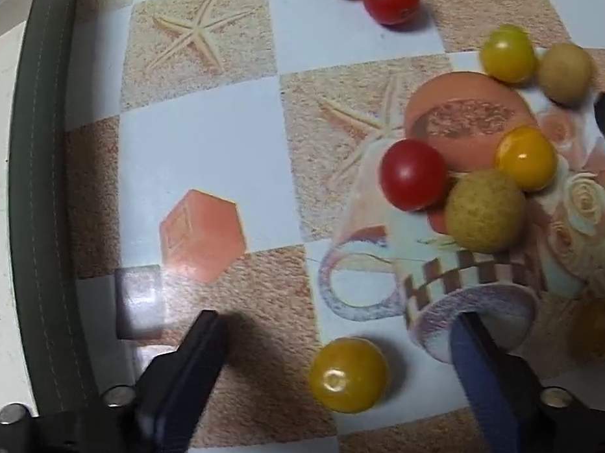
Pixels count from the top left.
the yellow tomato observed depth: 10.1 centimeters.
the yellow tomato real width: 2.2 centimeters.
